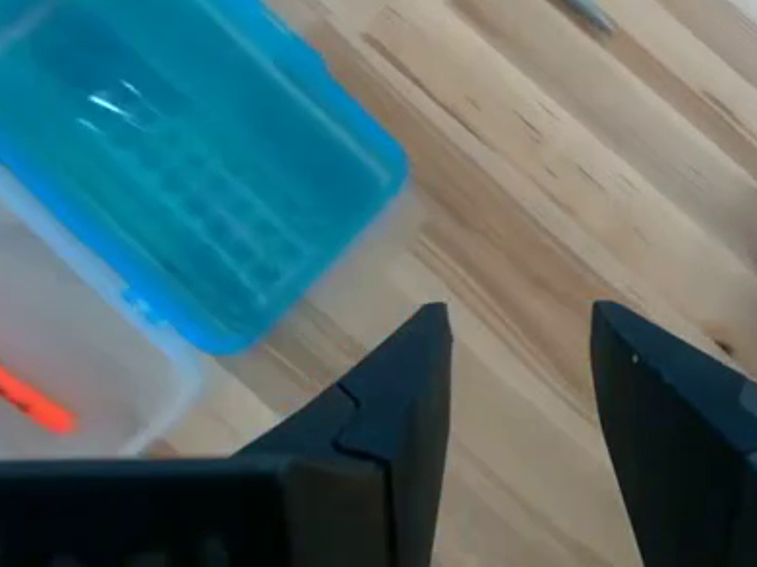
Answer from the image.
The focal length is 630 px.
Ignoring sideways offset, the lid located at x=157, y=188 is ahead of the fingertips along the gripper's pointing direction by 21.4 centimetres.
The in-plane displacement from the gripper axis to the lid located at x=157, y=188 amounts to 17.4 centimetres left and 4.4 centimetres down.
